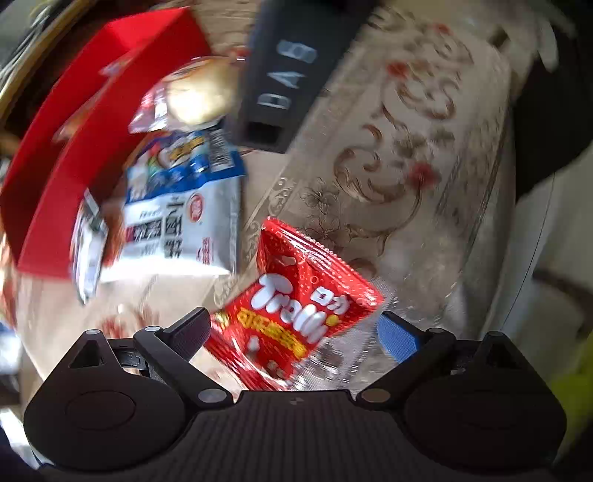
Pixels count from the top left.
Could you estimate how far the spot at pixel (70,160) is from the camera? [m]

0.160 metres

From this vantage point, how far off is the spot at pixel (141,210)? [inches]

7.1 inches

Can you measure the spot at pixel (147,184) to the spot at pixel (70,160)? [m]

0.079 metres

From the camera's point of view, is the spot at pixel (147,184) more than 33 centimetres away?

no

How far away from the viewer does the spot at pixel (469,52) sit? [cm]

18.4 centimetres

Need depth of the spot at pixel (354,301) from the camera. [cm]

14.6 centimetres

